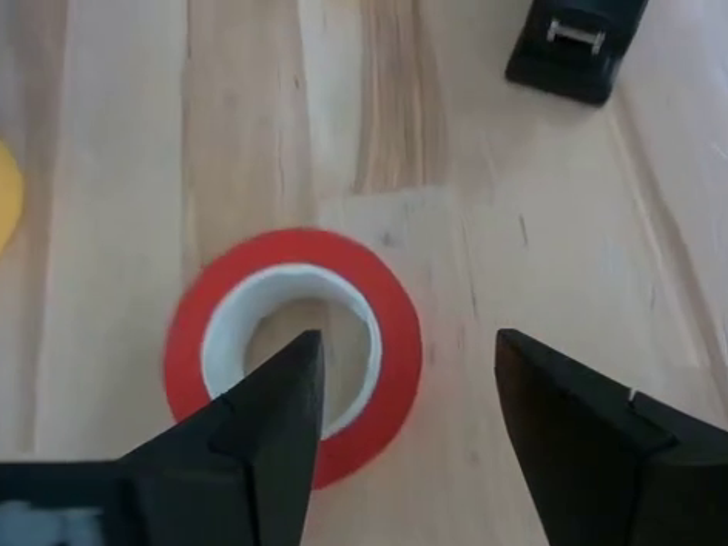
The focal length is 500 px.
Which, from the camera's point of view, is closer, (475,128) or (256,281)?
(256,281)

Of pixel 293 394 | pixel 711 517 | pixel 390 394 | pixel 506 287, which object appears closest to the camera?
pixel 711 517

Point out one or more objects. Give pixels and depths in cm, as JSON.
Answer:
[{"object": "red tape", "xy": [398, 340], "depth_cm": 11.5}]

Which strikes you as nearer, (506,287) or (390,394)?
(390,394)

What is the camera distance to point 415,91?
0.162 meters

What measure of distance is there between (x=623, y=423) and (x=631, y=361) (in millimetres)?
76

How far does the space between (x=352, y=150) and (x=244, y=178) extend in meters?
0.035

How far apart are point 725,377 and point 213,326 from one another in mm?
132

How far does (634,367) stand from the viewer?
0.132 meters

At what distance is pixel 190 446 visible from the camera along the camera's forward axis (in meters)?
0.061

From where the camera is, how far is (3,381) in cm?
14.6

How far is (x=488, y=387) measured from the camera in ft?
0.439

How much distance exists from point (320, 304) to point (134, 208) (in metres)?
0.068

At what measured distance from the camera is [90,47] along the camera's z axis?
17.9 cm

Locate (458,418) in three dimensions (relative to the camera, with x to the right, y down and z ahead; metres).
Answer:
(0.025, 0.038, 0.132)

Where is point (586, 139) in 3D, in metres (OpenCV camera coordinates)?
(0.068, -0.041, 0.152)

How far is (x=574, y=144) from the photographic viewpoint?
0.499 feet

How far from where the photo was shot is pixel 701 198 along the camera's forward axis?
14.4 cm
